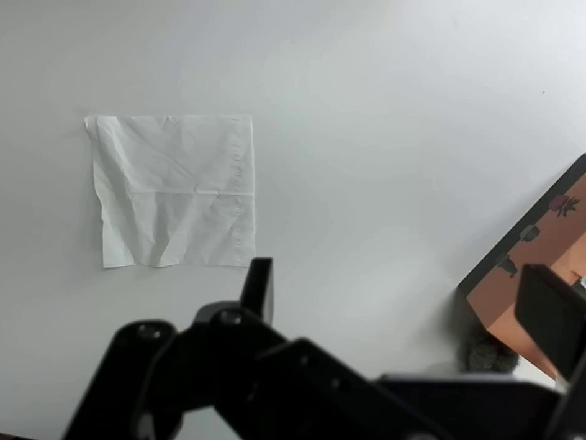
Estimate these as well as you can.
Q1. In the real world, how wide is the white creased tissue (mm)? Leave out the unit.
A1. 216

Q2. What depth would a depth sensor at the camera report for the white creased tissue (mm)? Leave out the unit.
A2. 616

